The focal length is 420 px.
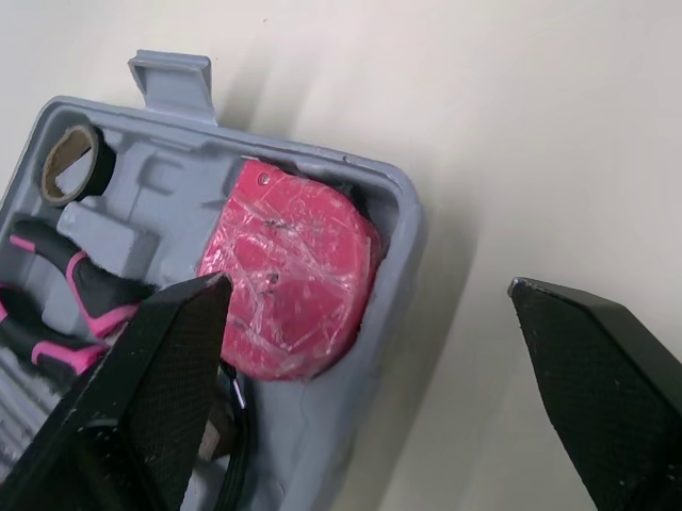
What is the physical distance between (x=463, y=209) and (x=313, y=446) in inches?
3.12

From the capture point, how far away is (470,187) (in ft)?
0.412

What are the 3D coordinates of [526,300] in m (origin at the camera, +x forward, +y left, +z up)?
(0.094, -0.042, -0.010)

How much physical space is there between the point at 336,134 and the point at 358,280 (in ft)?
0.213

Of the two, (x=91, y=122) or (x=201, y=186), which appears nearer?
(x=201, y=186)

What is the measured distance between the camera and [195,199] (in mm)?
168

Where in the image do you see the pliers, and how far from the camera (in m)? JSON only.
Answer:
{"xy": [98, 287], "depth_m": 0.157}

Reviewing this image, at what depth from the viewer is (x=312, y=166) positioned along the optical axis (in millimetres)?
129

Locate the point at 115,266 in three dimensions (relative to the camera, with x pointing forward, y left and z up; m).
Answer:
(0.163, 0.089, -0.003)

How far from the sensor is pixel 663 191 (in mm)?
107

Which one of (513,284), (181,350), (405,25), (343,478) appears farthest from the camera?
(405,25)

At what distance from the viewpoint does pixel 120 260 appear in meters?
0.164

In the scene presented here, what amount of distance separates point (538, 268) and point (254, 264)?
8.3 centimetres

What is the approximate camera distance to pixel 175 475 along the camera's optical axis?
0.068 meters

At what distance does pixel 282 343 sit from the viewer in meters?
0.117

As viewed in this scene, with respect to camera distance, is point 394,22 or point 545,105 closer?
point 545,105

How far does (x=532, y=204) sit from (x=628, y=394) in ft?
0.218

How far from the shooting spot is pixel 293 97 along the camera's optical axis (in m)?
0.166
